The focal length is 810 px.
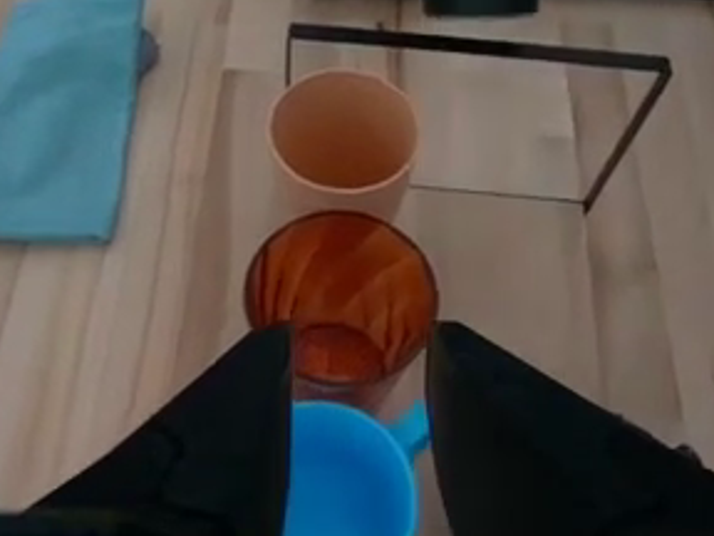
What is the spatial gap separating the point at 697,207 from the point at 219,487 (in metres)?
0.606

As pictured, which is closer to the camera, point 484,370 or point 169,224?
point 484,370

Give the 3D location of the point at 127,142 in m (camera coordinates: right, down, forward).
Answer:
(-0.174, -0.095, 0.593)

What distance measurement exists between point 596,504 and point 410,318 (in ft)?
1.098

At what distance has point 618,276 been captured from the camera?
574mm

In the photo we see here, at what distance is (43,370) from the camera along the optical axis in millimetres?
506

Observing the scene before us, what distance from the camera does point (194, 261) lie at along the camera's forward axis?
55.2cm

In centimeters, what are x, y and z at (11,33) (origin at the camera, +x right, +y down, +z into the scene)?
(-27.5, -18.6, 60.9)

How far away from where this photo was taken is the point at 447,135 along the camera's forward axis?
62.2 cm

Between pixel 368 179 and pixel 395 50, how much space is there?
0.782 feet

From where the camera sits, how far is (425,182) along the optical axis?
59.8 cm

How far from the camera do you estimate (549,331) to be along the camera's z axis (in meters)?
0.549

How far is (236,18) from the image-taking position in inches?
26.17

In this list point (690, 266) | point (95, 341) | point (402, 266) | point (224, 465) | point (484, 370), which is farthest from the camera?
point (690, 266)

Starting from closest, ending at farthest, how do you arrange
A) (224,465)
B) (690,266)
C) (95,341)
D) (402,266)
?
(224,465) < (402,266) < (95,341) < (690,266)

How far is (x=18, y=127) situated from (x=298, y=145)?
0.261 m

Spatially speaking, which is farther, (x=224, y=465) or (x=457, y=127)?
(x=457, y=127)

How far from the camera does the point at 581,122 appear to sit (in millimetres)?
637

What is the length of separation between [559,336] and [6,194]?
1.288 ft

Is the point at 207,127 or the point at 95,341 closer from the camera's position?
the point at 95,341

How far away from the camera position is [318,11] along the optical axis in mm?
676

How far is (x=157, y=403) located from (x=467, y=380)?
44.3cm

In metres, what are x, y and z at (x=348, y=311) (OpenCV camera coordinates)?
(-0.006, 0.023, 0.432)
